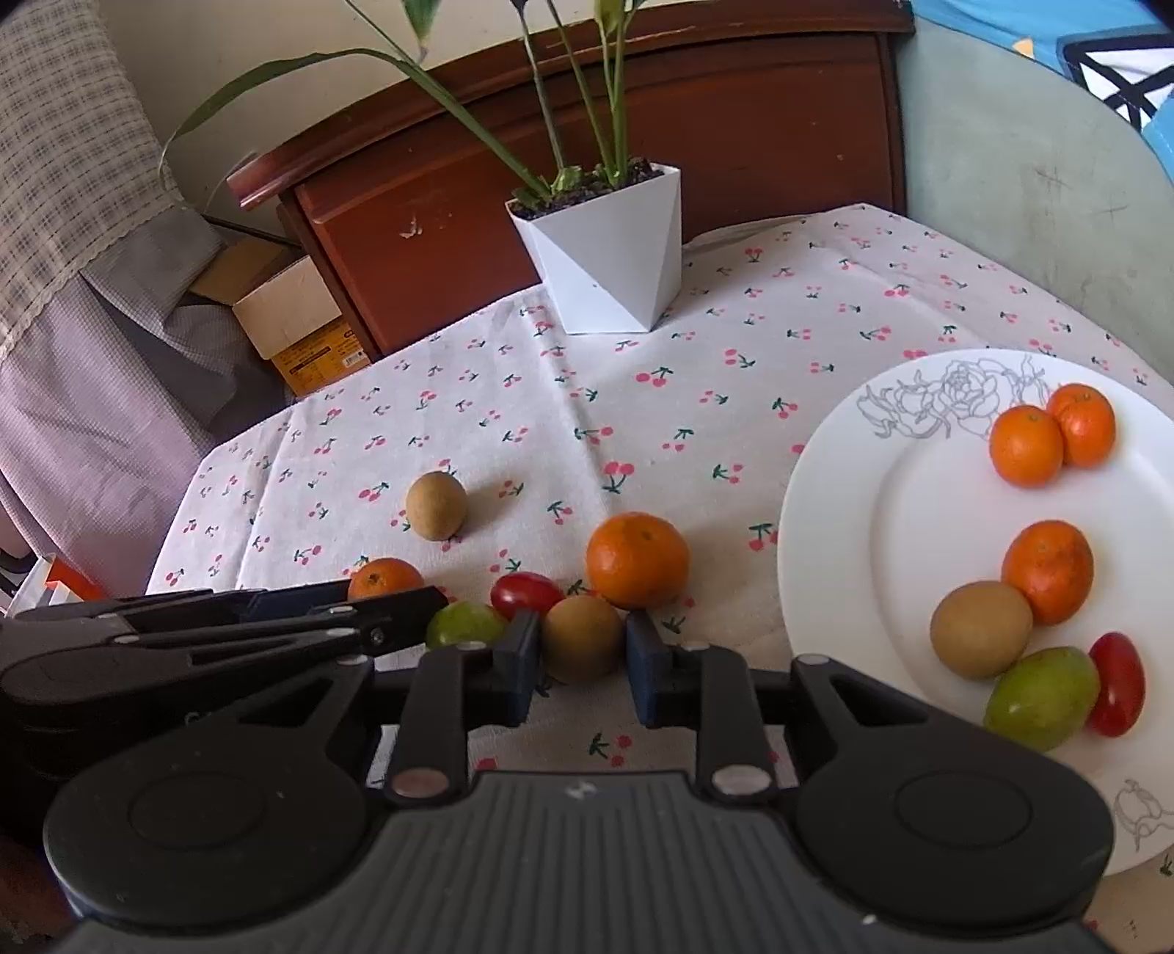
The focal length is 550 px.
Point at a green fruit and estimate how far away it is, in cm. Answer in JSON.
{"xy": [464, 624], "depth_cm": 16.3}
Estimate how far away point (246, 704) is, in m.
0.068
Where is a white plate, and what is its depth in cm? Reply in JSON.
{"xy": [828, 529], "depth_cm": 16.1}
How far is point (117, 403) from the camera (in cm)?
37.2
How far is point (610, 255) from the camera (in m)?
0.266
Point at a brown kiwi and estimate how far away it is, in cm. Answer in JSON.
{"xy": [581, 637], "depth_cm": 14.6}
